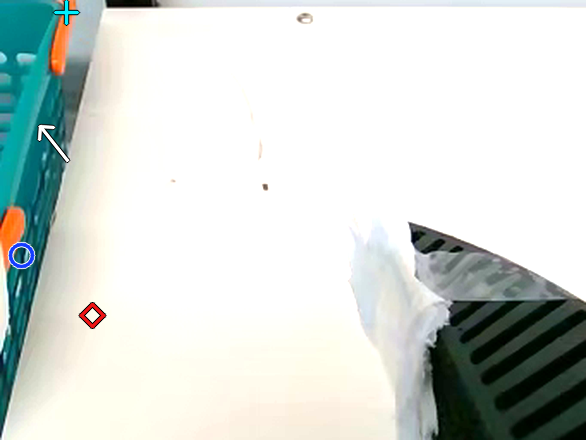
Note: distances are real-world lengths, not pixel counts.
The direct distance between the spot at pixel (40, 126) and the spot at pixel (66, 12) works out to 4.3 in.
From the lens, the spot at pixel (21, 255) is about 12.9 in away.
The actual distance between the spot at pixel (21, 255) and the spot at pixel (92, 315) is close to 1.9 in.
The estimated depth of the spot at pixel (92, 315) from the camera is 13.7 in.
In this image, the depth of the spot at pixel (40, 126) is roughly 14.4 in.
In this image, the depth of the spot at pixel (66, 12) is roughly 17.1 in.
